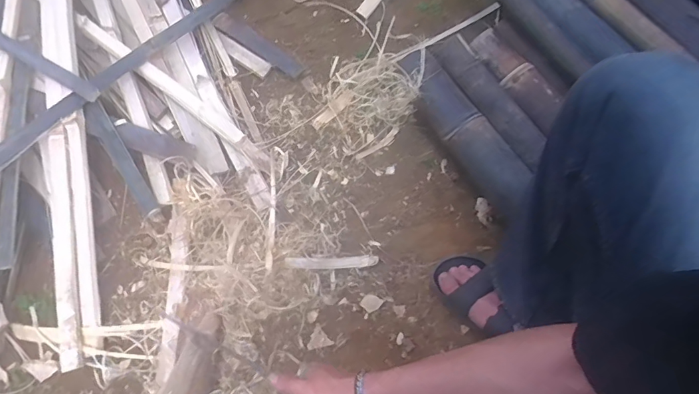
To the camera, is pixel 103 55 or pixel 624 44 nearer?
pixel 624 44

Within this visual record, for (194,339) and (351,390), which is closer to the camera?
(351,390)

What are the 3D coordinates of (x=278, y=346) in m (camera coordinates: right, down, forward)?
(-0.121, 0.256, 0.756)

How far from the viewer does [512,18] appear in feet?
2.819

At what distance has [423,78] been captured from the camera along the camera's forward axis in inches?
32.34

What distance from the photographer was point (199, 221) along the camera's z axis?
81.3cm

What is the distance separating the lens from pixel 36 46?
84.9 centimetres

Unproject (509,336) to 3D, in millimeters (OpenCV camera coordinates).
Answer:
(166, 145, 459)

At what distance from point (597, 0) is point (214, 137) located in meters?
0.738

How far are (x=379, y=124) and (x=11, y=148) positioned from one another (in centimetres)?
66.3

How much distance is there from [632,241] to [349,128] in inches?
21.89

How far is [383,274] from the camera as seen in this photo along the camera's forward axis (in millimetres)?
793

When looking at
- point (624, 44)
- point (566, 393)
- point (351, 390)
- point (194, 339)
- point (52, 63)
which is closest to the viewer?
point (566, 393)

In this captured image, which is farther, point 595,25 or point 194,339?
point 595,25

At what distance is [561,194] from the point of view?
0.492 m

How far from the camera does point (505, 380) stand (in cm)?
44.0

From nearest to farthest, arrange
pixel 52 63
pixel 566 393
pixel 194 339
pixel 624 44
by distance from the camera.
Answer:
pixel 566 393, pixel 194 339, pixel 624 44, pixel 52 63

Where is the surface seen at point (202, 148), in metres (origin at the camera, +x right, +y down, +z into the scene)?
(-0.286, -0.095, 0.859)

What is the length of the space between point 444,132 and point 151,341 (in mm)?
636

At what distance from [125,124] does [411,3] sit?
65.8cm

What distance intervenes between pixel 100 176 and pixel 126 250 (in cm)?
15.9

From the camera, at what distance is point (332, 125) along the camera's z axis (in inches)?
35.35

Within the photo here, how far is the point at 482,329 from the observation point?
2.269 feet
